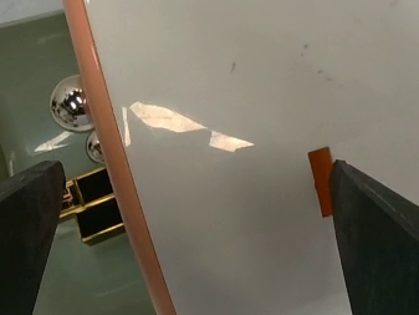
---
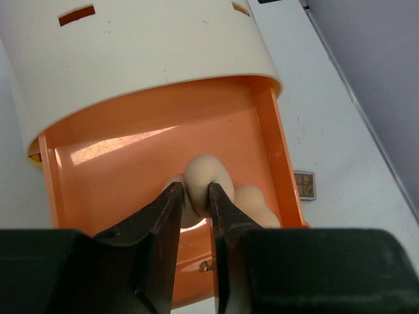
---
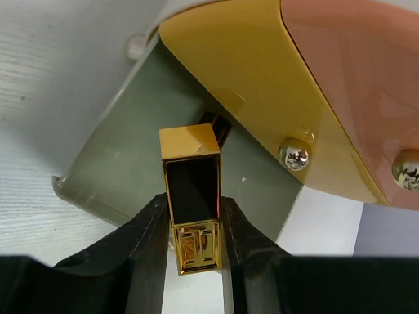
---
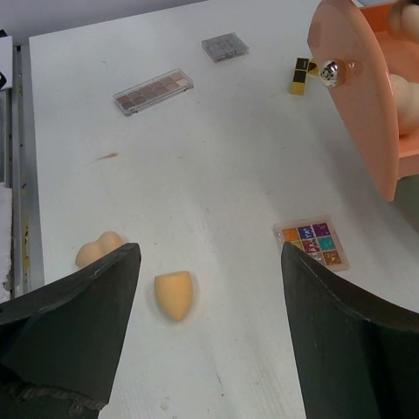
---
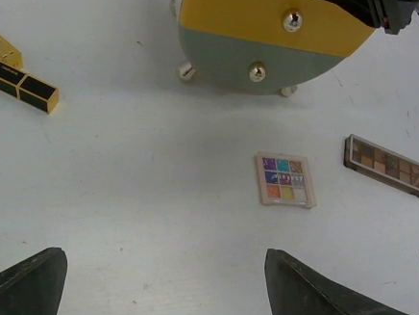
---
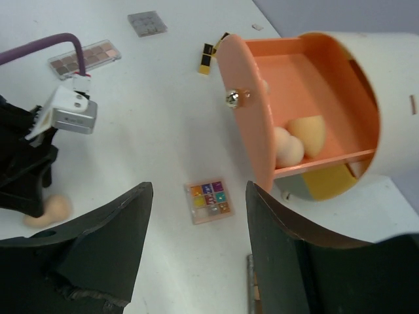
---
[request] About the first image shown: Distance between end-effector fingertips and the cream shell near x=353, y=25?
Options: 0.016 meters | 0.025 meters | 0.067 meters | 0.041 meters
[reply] 0.067 meters
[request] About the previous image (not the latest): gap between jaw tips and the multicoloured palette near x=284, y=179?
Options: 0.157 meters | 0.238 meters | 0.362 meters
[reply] 0.362 meters
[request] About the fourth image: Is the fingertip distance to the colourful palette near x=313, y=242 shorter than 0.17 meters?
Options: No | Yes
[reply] No
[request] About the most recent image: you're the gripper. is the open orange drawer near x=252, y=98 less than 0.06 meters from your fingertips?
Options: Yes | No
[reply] No
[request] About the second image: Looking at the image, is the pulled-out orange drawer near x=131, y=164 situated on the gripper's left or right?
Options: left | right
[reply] left
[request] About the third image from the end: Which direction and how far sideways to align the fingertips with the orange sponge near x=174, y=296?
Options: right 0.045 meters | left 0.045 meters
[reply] left 0.045 meters
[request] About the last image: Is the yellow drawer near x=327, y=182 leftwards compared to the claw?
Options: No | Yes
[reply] No
